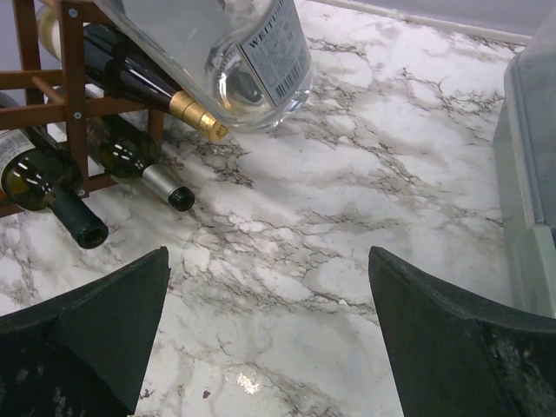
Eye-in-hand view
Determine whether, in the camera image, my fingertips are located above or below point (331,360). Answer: The fingertips appear above point (331,360) in the camera image.
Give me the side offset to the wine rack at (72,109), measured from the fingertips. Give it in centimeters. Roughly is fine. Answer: 22cm left, more or less.
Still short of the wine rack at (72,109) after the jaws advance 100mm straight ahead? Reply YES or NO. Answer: YES
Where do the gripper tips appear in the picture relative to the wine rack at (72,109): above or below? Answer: The gripper tips appear below the wine rack at (72,109) in the picture.
